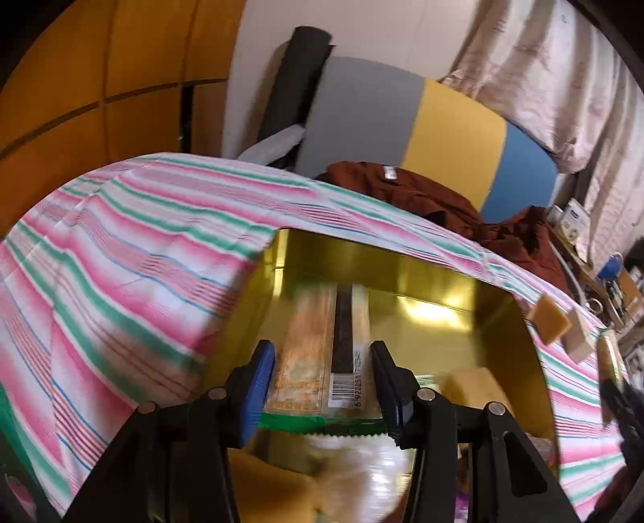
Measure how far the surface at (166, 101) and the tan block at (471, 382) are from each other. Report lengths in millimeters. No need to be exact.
1068 millimeters
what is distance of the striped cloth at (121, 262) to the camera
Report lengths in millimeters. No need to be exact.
208 millimeters
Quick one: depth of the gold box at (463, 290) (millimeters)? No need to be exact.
239 millimeters
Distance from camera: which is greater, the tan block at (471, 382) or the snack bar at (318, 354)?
the tan block
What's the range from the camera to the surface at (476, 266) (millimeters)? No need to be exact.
331 millimeters
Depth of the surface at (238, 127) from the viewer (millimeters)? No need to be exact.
1075 millimeters
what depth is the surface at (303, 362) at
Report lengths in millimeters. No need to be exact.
108 millimeters
